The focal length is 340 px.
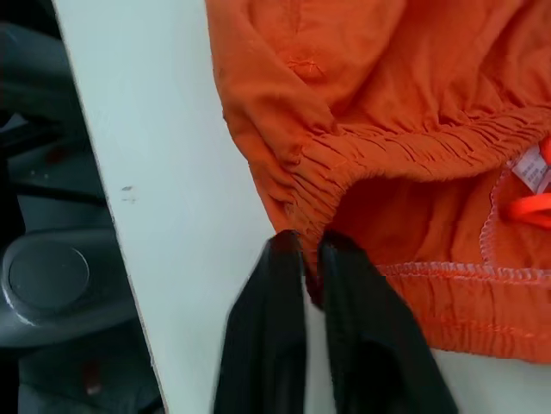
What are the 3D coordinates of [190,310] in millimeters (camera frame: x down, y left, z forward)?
(41, 32, 135)

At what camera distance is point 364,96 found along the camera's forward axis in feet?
0.370

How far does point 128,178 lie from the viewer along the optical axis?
148 mm

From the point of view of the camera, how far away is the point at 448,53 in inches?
4.70

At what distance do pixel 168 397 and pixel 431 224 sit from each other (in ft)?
0.366

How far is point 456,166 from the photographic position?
0.104 metres

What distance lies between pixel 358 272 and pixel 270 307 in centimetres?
2.1

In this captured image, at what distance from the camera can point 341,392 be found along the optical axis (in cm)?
6.6

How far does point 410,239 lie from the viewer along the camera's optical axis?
0.350 ft

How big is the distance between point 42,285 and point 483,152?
31.7 centimetres

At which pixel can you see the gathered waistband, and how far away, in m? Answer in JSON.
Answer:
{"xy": [309, 250], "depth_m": 0.085}

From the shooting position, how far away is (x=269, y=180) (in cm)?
10.0

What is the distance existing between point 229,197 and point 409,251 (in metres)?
0.072

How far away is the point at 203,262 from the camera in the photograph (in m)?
0.139

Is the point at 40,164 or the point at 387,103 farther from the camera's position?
the point at 40,164

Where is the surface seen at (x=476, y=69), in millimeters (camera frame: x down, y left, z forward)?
(-48, -72, 118)

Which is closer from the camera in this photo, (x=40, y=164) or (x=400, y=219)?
(x=400, y=219)

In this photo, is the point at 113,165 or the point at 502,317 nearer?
the point at 502,317
